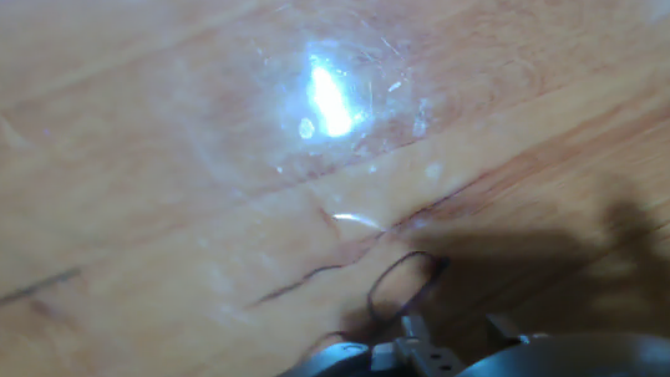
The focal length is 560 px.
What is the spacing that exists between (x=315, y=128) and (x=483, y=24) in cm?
11.7

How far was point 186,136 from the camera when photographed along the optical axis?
0.344 meters

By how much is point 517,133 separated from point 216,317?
0.214 metres

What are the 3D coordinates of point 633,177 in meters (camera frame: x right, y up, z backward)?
(0.177, 0.007, -0.329)

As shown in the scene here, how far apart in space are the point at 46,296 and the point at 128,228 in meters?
0.067

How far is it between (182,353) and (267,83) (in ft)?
0.569

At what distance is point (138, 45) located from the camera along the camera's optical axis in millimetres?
343

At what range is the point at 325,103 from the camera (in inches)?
13.32

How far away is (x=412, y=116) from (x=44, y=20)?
0.226 meters

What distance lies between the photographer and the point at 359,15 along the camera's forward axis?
335mm

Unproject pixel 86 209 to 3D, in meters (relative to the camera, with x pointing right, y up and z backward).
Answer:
(-0.150, -0.013, -0.350)

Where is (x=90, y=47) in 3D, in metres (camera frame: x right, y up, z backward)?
(-0.145, 0.083, -0.345)

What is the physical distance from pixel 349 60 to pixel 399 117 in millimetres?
45

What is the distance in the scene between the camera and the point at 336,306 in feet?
1.126

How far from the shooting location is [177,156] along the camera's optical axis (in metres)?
0.345

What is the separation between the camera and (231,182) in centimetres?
34.4

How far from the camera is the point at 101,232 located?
1.148 feet

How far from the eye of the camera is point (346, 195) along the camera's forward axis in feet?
1.116
